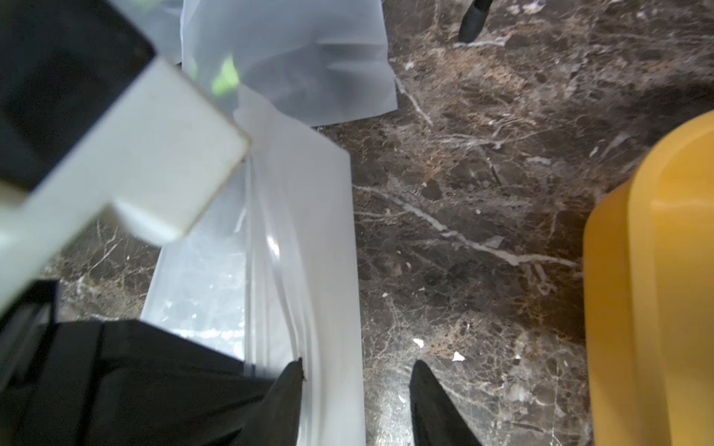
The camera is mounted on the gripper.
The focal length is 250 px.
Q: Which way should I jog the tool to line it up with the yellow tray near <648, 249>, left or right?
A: Looks like right.
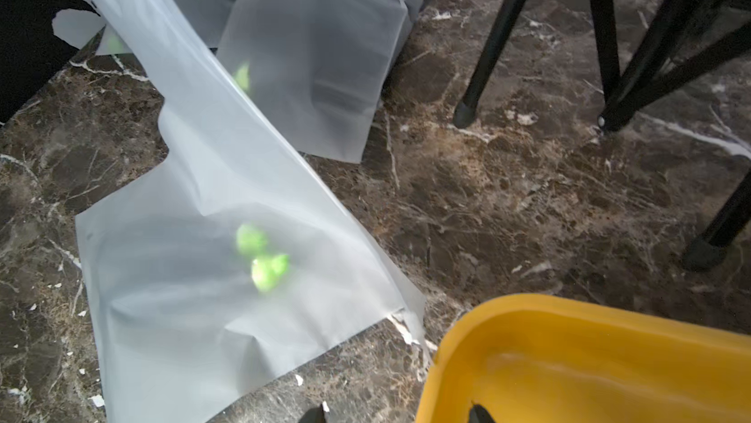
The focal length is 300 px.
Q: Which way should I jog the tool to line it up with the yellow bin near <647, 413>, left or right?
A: Looks like right.
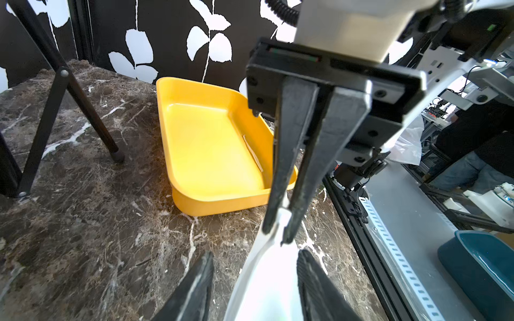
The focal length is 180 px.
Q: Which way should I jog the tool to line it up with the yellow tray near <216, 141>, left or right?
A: Looks like left.
